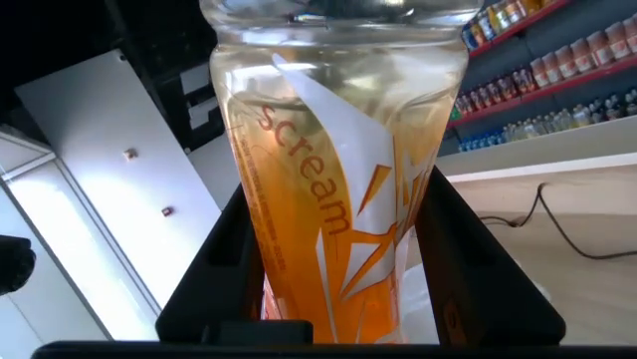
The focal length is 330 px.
pixel (x=507, y=239) distance to camera (mm): 692
lens-to-pixel (x=604, y=86) distance (mm): 1787
pixel (x=632, y=74) depth from viewpoint (mm): 1659
less depth (pixel (x=484, y=196) vs pixel (x=618, y=273)): pixel (x=618, y=273)
measured distance pixel (x=484, y=196) to pixel (x=604, y=86) (mm): 1601
range to pixel (x=612, y=49) (mm): 1576
range pixel (x=632, y=74) to pixel (x=507, y=239) (mm): 1696
